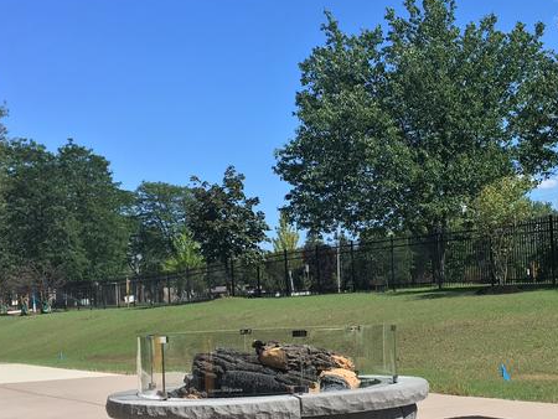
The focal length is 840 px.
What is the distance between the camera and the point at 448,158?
1409 inches

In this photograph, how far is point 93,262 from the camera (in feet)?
237

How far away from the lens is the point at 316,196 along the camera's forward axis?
1552 inches

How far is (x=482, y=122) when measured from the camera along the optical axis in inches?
1400

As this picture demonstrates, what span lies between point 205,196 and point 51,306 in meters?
22.3

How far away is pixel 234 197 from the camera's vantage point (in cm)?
3832

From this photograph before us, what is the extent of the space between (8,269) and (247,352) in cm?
6170

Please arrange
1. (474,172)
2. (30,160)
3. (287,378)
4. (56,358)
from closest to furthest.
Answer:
(287,378) → (56,358) → (474,172) → (30,160)

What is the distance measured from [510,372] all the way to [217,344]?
22.9 feet

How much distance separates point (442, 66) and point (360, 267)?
10420 millimetres

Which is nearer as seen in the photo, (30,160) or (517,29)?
(517,29)

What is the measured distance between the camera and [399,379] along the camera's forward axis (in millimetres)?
4967

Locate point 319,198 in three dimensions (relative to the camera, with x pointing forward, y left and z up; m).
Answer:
(39.36, -1.90, 0.47)

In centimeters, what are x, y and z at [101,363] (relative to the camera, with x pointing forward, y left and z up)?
(1771, 367, -321)

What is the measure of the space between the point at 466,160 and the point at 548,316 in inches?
807

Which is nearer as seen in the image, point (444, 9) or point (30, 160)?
point (444, 9)

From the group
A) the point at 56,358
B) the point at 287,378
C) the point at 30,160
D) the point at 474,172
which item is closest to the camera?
the point at 287,378

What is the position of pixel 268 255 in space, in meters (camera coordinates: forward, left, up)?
(36.61, 0.43, -2.03)

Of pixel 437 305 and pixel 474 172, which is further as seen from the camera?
pixel 474 172

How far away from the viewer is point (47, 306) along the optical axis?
5464 centimetres

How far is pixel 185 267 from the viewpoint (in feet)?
151

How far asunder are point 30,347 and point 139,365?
71.0 ft

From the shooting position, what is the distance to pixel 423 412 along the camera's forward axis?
792 centimetres
